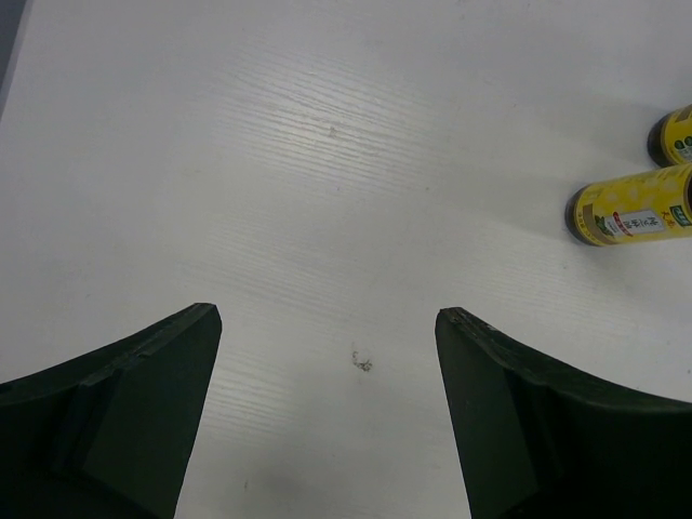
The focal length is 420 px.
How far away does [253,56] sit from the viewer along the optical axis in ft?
0.941

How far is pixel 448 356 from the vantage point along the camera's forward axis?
0.456ft

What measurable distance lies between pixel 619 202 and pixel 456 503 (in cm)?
22.2

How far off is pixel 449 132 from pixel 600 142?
108mm

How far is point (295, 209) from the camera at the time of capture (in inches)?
11.32

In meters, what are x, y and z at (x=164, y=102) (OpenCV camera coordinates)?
(-0.120, -0.112, 0.285)

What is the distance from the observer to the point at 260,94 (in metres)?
0.287

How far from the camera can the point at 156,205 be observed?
0.935 feet

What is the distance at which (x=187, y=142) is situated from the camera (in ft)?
0.936

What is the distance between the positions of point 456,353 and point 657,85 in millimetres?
297

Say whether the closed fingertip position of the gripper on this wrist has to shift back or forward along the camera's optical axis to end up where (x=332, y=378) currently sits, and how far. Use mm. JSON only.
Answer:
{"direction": "forward", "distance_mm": 139}

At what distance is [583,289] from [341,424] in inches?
7.62

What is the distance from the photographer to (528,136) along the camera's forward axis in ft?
0.960

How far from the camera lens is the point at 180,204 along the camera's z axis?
0.285 meters

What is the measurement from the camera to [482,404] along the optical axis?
0.349 feet

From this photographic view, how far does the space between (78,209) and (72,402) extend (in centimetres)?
26.2

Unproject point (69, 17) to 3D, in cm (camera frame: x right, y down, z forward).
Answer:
(-18.4, -16.9, 28.3)

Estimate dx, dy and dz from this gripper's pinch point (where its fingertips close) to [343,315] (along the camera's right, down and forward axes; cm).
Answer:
(0.7, 1.6, 13.9)

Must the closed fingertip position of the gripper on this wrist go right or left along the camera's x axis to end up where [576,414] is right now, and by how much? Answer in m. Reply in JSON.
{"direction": "right", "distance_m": 0.043}

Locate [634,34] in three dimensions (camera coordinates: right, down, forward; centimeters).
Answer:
(20.7, -16.4, 29.5)

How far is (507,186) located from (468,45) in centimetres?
10.2

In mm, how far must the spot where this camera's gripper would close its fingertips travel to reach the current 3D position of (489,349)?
63
